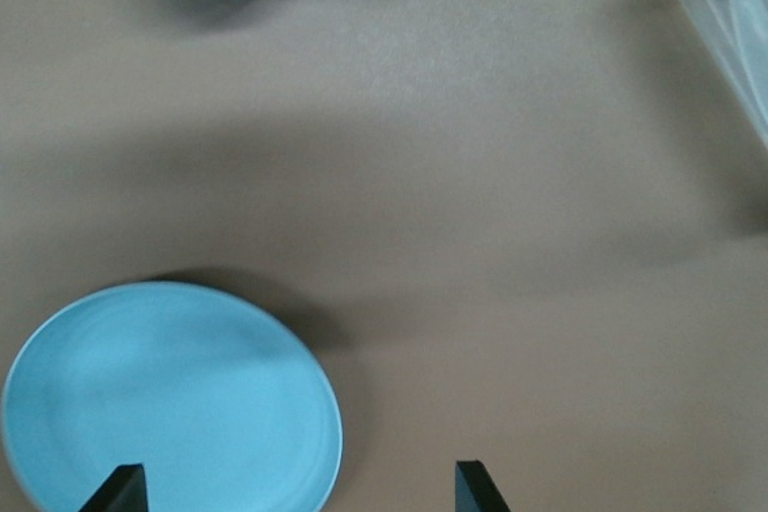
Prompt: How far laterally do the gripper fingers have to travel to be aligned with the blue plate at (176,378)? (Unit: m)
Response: Left by 0.086m

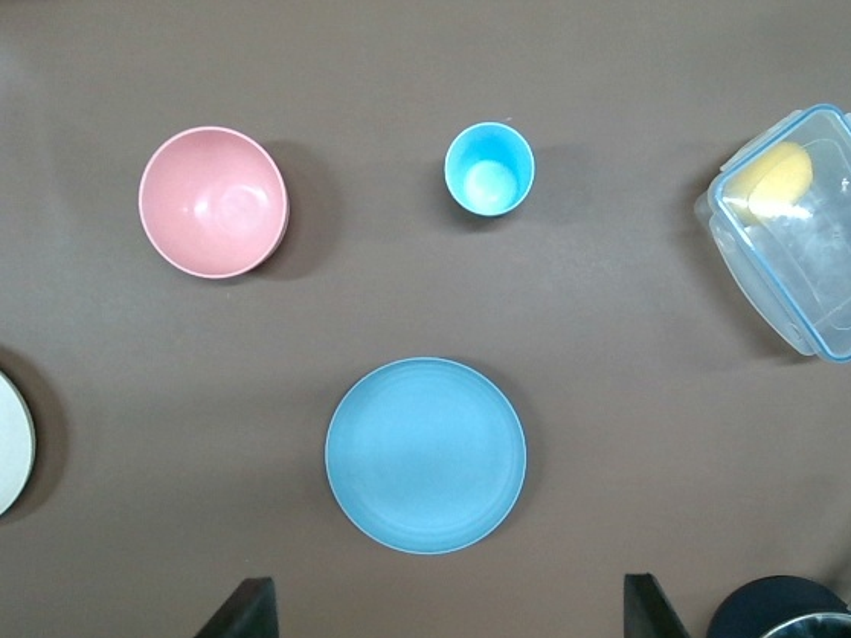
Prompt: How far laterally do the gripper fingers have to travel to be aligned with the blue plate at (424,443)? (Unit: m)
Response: Left by 0.053m

